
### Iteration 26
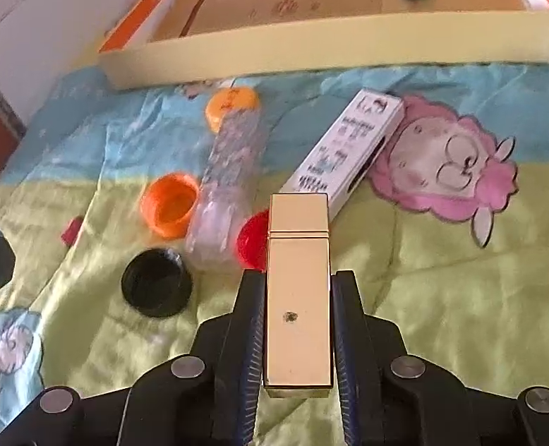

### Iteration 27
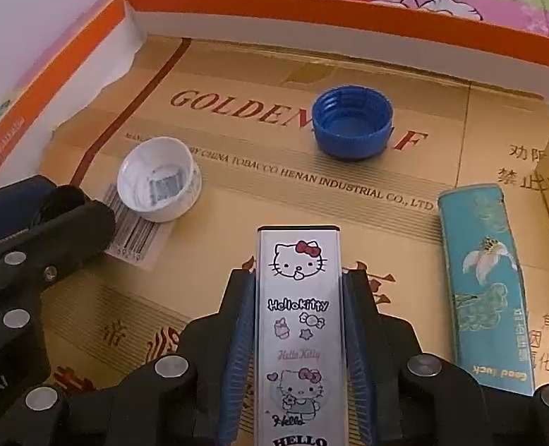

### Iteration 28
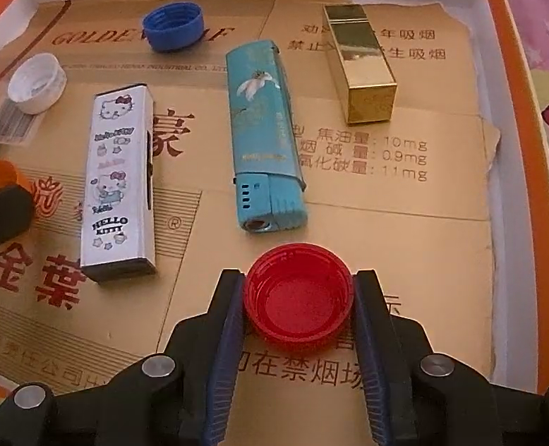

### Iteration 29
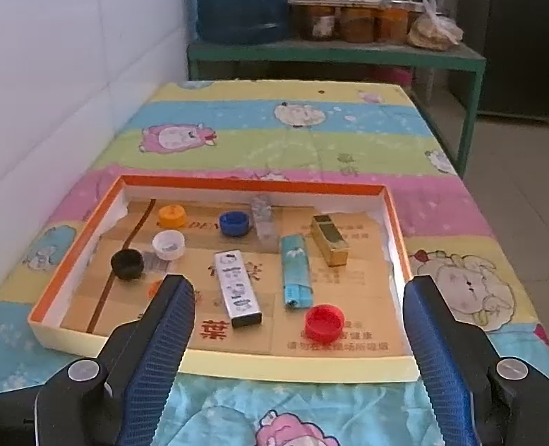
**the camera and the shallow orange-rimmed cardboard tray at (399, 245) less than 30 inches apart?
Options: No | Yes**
Yes

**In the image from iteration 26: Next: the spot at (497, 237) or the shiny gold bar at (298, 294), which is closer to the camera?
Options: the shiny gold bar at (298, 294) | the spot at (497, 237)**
the shiny gold bar at (298, 294)

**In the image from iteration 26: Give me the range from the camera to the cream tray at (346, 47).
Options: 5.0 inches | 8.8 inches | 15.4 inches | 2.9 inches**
8.8 inches

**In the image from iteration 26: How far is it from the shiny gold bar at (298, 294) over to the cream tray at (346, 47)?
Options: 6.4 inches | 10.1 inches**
6.4 inches

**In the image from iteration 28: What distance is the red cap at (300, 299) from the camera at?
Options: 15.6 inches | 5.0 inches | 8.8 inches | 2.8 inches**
5.0 inches

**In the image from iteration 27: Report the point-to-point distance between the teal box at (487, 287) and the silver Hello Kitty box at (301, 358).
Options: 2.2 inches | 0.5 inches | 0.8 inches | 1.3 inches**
2.2 inches

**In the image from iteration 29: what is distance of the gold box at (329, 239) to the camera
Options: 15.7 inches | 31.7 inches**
15.7 inches

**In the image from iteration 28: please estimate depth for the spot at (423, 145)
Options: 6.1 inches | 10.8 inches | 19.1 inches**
6.1 inches

